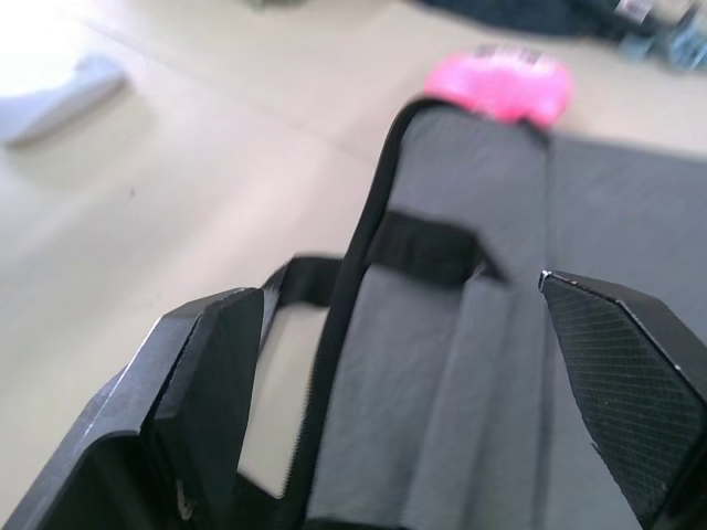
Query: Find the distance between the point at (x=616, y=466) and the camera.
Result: Relative to the camera, the point at (x=616, y=466) sits at a depth of 7.4 cm.
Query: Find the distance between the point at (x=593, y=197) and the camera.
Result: Relative to the camera, the point at (x=593, y=197) sits at a depth of 23.8 cm.
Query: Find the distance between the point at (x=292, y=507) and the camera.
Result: Relative to the camera, the point at (x=292, y=507) sits at a depth of 15.8 cm.
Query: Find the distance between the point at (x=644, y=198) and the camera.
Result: Relative to the camera, the point at (x=644, y=198) sits at a depth of 24.3 cm.
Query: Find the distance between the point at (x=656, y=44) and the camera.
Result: Relative to the camera, the point at (x=656, y=44) sits at a depth of 38.3 cm.
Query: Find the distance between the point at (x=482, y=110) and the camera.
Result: Relative to the camera, the point at (x=482, y=110) sits at a depth of 28.8 cm.
